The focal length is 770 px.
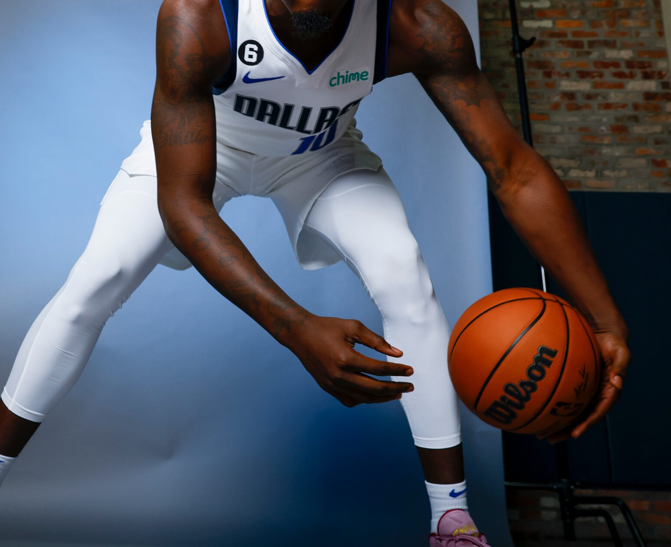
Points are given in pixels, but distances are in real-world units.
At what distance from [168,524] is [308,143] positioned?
64.4 inches

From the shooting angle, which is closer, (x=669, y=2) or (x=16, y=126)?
(x=16, y=126)

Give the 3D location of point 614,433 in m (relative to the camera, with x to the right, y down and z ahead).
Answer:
(1.34, 0.76, 3.86)

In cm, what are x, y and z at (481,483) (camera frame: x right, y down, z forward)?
(51, 74, 281)

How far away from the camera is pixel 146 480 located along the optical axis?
2840mm

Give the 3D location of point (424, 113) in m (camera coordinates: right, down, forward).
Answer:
(0.36, -0.66, 3.18)

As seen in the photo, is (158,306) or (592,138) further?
(592,138)

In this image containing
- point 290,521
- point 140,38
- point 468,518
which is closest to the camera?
point 468,518

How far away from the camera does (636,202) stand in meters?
4.08

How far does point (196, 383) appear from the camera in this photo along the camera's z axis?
9.66 feet

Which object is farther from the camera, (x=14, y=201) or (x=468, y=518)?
(x=14, y=201)

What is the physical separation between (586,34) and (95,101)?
2773mm

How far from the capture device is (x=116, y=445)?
2888mm

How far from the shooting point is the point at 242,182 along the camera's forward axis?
1.85m

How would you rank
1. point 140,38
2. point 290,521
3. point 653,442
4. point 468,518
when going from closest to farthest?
1. point 468,518
2. point 290,521
3. point 140,38
4. point 653,442

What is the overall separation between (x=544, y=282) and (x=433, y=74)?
4.78 ft

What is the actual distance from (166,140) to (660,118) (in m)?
3.60

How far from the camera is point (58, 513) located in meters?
2.74

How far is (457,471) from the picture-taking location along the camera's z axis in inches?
64.0

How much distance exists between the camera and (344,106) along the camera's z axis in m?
1.66

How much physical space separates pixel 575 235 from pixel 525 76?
2919 millimetres

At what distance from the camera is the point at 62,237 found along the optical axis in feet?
9.94

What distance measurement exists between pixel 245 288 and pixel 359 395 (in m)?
0.28
